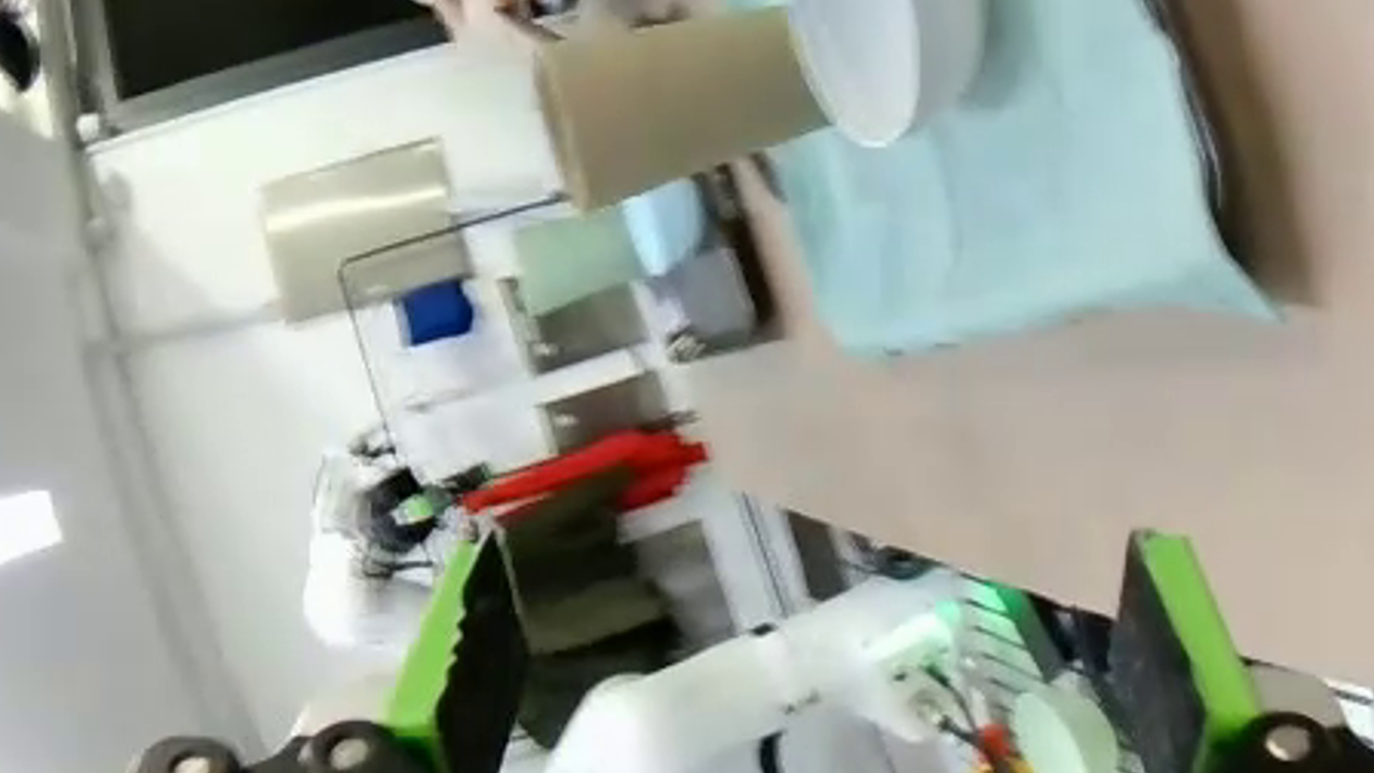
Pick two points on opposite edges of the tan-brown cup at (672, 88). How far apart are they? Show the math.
Real size ~ 7.4 cm
Opposite edges: (651, 28), (702, 170)
Apparent size = sqrt((702 - 651)**2 + (170 - 28)**2) = 151 px
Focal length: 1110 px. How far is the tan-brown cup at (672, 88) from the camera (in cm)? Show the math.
Depth = focal length * real size / apparent size = 1110 * 7.4 / 151 = 54.4 cm
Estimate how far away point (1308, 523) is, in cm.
35.2
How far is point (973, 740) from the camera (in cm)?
102.3
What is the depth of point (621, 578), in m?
4.50
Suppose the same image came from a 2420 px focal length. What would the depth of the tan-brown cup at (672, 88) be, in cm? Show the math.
Depth = focal length * real size / apparent size = 2420 * 7.4 / 151 = 118.6 cm
